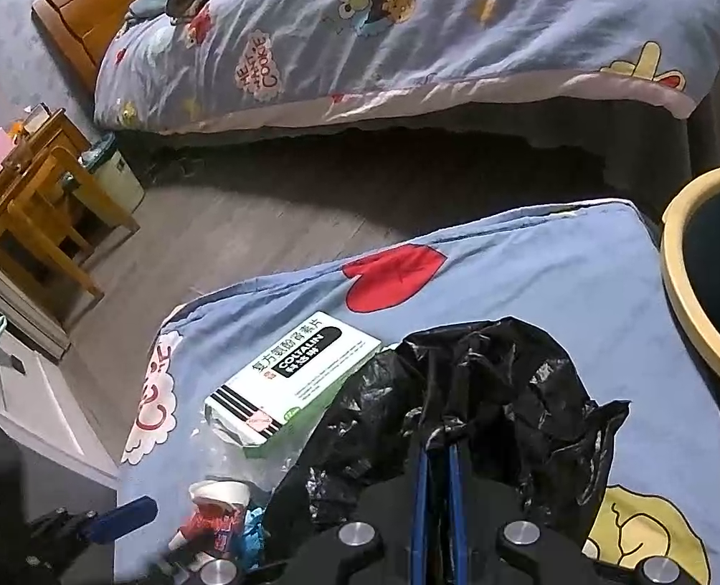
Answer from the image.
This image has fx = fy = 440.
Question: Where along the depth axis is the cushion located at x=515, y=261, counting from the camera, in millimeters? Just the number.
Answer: 347

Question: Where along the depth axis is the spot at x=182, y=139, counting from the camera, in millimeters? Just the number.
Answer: 1382

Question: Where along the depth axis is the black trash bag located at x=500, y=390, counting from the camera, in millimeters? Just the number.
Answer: 119

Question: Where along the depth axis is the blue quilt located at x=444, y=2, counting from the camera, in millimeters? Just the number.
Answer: 490

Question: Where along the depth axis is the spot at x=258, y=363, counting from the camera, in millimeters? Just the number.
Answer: 334

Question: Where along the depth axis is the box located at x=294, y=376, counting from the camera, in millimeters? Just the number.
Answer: 316

